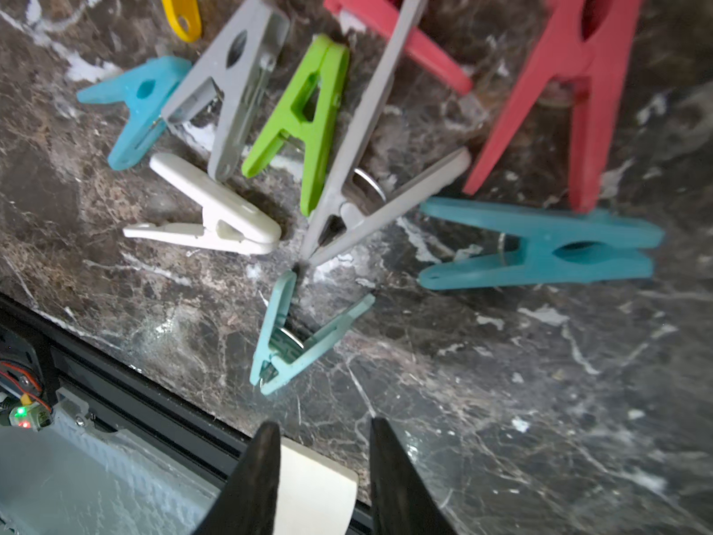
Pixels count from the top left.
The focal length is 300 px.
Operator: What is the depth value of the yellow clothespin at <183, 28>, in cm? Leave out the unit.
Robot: 10.0
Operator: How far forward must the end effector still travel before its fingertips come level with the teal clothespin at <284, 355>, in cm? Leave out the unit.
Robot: 3.7
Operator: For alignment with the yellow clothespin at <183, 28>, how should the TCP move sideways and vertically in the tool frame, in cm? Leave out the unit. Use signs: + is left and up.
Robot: [4.8, 10.9]
